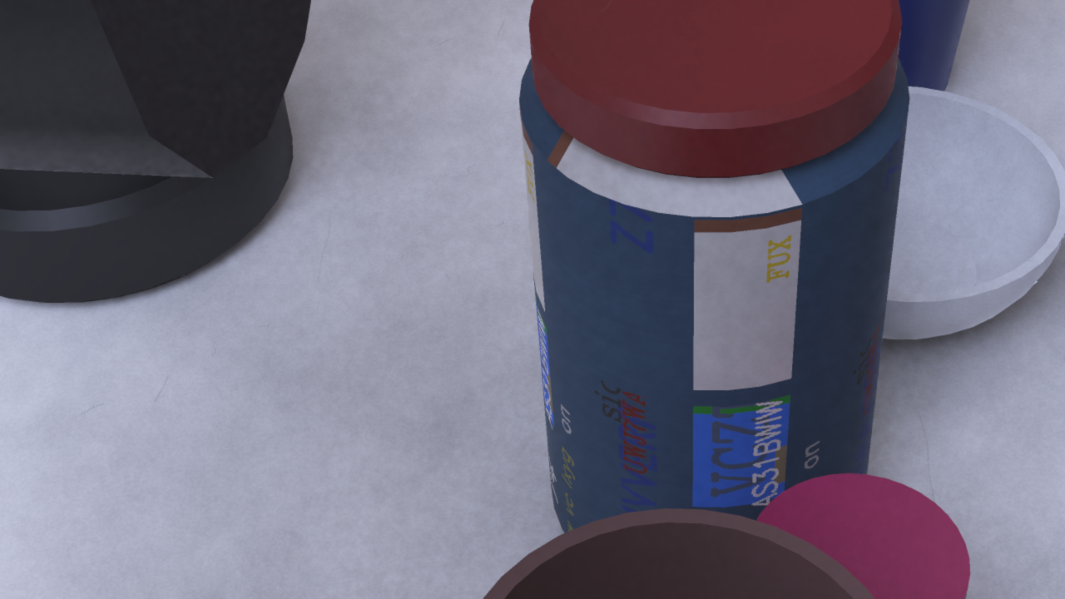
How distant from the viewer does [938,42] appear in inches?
20.23

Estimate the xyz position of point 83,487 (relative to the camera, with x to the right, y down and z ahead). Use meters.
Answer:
(-0.115, 0.048, 0.445)

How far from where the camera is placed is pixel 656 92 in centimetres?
31.1

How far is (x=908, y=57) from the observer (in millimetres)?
513

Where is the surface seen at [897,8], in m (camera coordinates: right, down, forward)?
(0.069, -0.055, 0.327)

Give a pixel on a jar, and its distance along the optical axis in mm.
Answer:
(710, 244), 320 mm

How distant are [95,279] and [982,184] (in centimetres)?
25.0

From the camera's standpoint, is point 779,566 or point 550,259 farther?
point 550,259

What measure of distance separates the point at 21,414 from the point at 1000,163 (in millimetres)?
277

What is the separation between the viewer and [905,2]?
19.51 inches

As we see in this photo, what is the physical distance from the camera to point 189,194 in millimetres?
480

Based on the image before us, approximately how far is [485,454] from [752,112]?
165 millimetres

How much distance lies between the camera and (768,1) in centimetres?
32.9

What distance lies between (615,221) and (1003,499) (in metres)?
0.155

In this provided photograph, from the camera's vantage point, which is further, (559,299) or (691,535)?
(559,299)

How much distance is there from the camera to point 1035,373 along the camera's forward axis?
1.486 feet

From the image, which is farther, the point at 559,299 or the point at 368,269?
the point at 368,269

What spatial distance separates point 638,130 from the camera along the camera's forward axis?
310 millimetres
